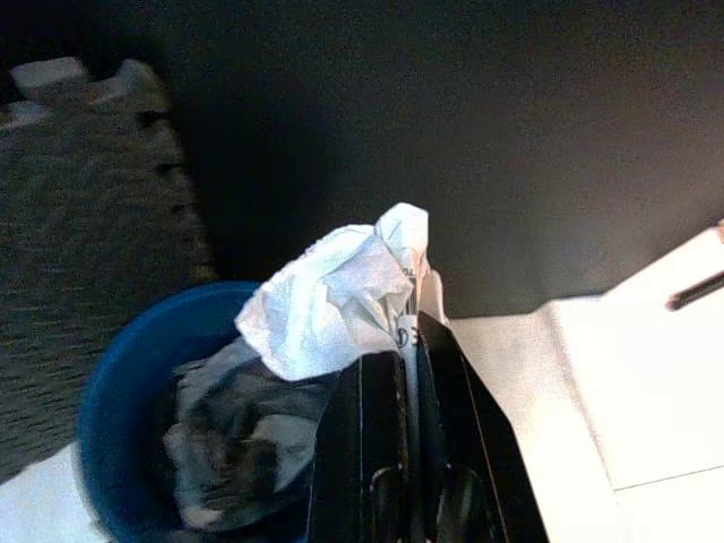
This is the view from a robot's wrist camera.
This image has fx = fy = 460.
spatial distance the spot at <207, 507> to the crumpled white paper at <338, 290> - 448 millimetres
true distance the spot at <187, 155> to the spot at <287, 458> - 322 millimetres
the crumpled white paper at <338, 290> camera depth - 102 millimetres
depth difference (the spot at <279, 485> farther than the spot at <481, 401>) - 397 millimetres
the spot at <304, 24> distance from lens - 248 millimetres
